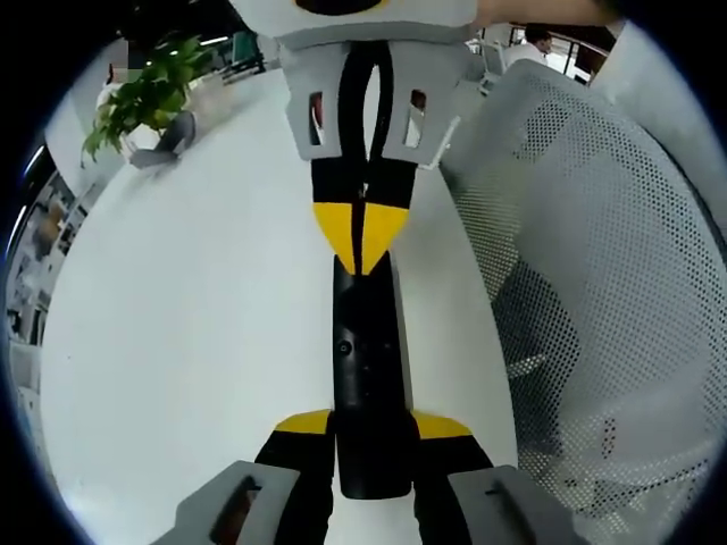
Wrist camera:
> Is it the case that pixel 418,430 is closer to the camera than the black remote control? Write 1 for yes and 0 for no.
1
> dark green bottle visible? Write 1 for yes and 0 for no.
0
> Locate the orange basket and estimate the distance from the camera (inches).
no orange basket in view
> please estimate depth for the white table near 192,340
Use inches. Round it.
about 6 in
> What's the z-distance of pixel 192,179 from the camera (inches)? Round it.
about 10 in
